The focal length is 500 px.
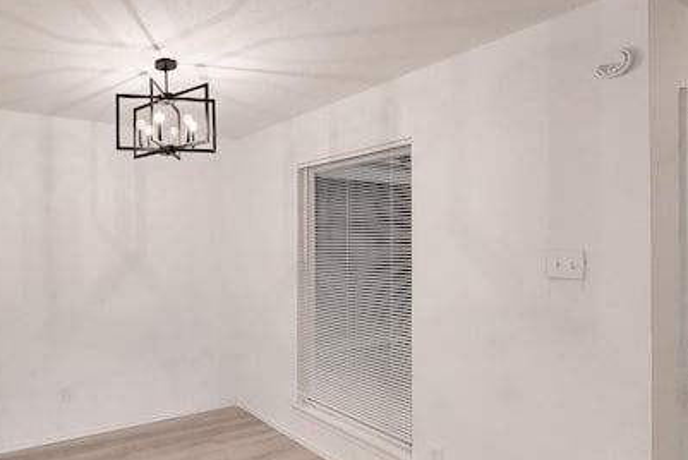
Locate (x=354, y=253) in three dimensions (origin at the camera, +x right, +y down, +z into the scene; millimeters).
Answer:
(48, 169, 3620)

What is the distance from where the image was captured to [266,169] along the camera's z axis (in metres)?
4.20

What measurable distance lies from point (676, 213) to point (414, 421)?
167cm

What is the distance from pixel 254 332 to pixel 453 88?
2.66 metres

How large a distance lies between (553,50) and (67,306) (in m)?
3.62

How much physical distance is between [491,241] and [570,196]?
1.40ft

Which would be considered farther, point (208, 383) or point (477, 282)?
point (208, 383)

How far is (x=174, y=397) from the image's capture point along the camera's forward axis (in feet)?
13.7

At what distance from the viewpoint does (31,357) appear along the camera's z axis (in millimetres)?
3458

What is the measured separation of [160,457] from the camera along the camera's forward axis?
11.1ft

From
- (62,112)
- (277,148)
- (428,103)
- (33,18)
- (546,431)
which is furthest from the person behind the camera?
(277,148)

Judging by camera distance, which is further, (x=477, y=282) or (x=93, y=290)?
(x=93, y=290)

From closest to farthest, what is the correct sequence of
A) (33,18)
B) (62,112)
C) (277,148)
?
(33,18)
(62,112)
(277,148)

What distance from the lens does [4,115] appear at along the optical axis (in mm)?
3366

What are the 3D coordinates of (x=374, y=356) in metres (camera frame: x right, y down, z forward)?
(0.18, 0.85, 3.39)

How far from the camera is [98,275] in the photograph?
380 cm

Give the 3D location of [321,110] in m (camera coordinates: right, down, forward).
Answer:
(-0.19, -0.87, 3.68)

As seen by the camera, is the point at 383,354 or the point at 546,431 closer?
the point at 546,431

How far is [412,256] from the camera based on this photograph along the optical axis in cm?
304

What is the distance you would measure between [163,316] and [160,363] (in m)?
0.40

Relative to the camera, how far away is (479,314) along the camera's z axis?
268 cm

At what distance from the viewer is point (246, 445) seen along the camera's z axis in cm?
370

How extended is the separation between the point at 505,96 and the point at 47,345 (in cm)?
356
